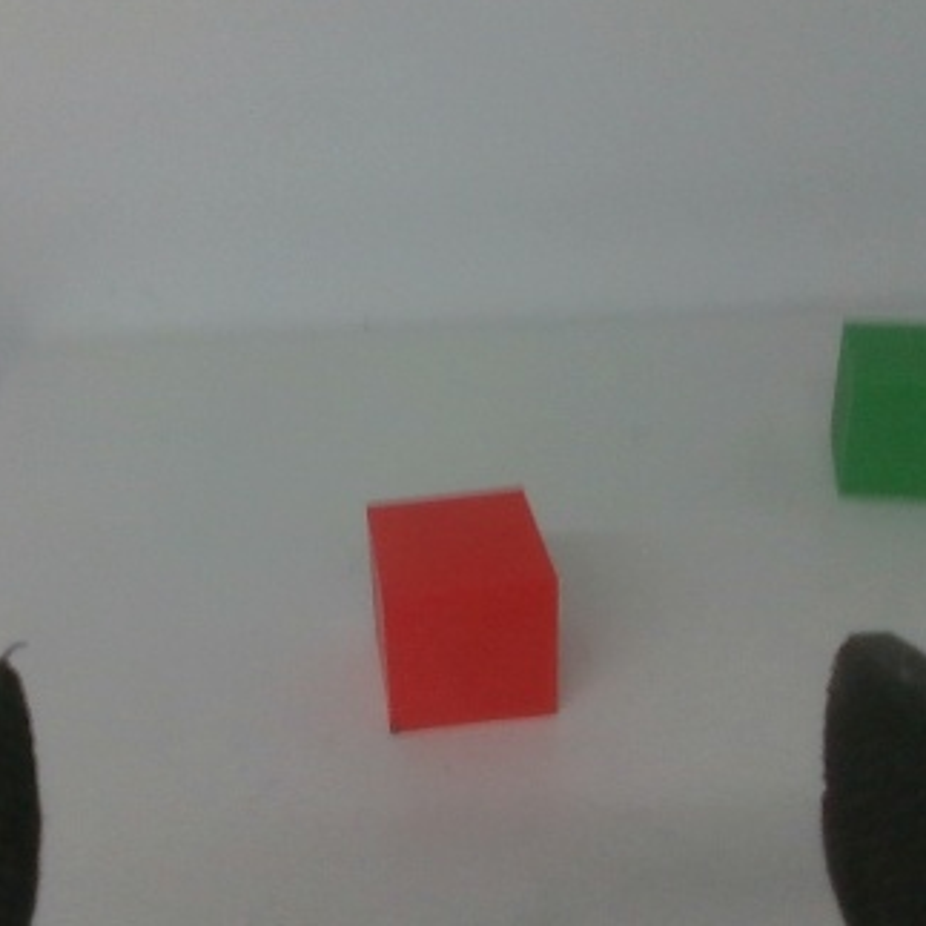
Out of the red cube seen at (463, 606) and the green cube seen at (918, 411), which is closer to the end effector?
A: the green cube
B: the red cube
Answer: B
